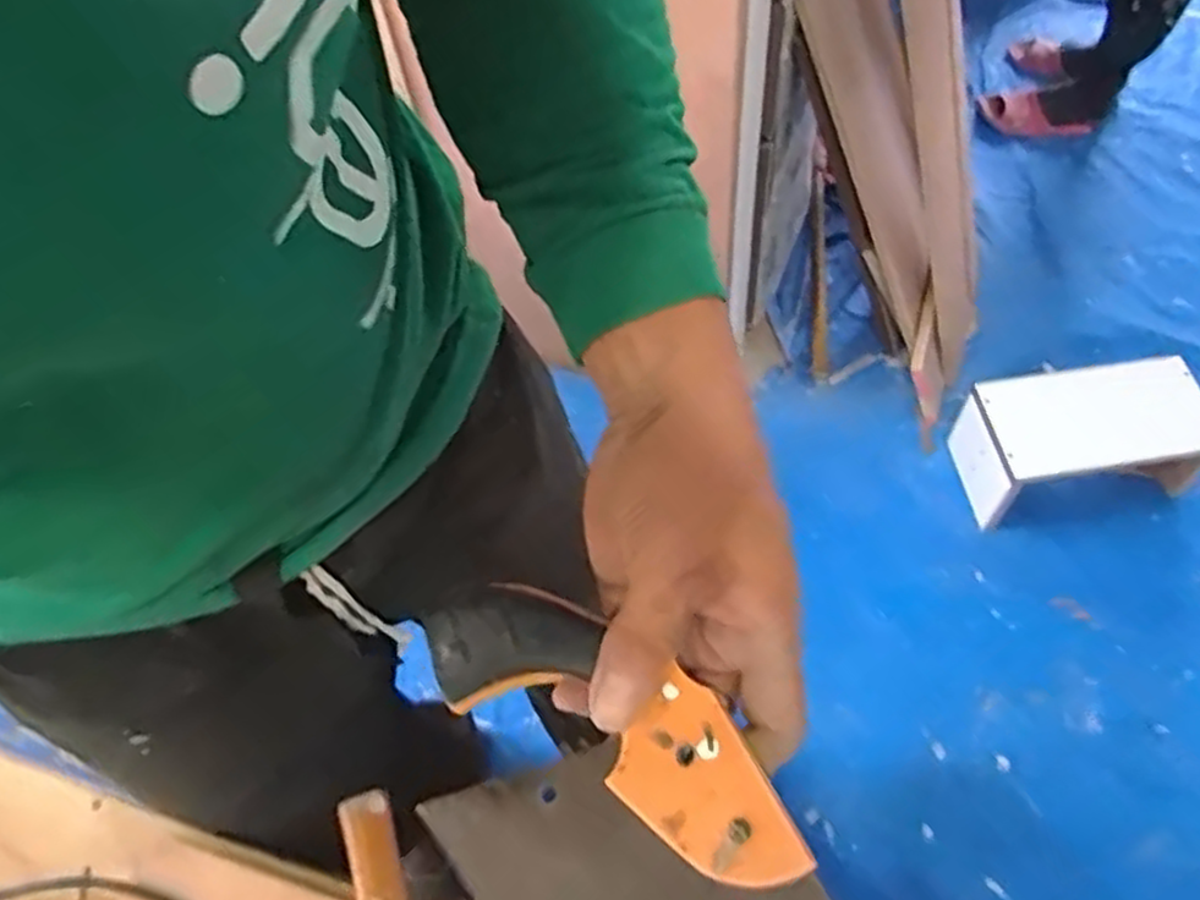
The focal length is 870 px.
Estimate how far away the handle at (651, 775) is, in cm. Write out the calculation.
Edge pixels: (432, 614), (817, 865)
Real span ≈ 17.1 cm
Span in the image = √((817 - 432)² + (865 - 614)²) = 460 px
Depth = focal length × real span / span in the image = 870 × 17.1 / 460 = 32.3 cm
